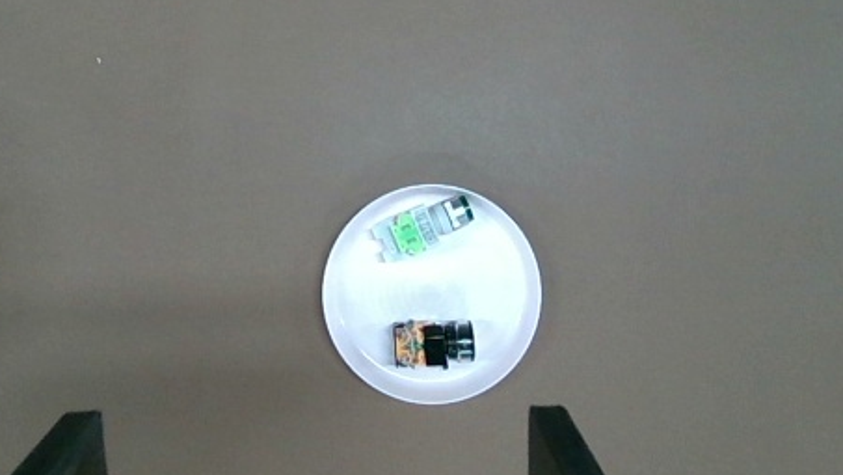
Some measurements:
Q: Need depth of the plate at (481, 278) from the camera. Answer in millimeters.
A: 621
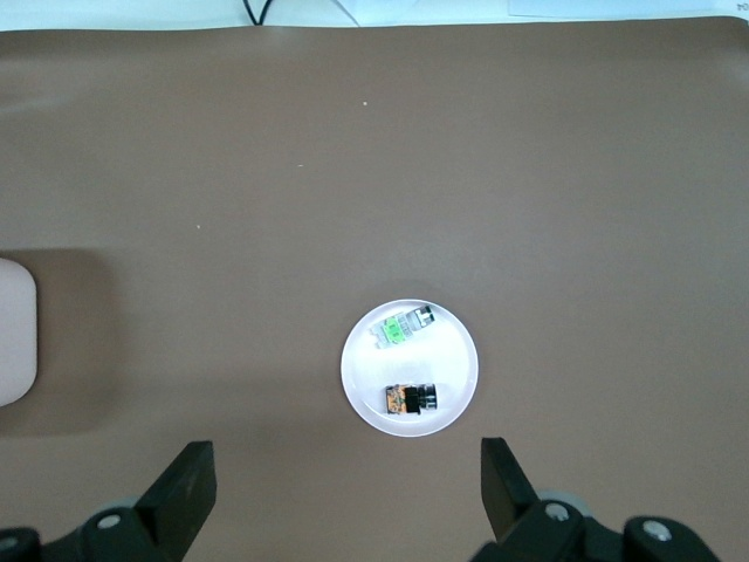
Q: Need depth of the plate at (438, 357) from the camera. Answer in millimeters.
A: 625
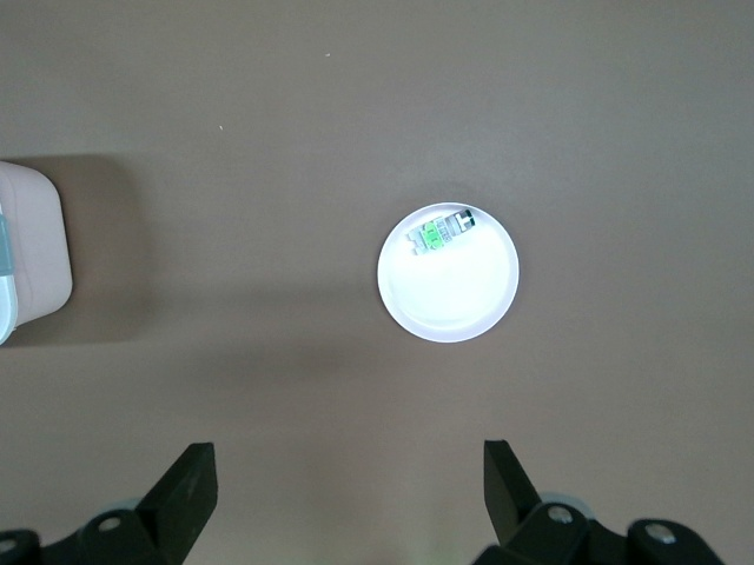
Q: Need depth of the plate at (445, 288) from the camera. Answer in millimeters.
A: 613
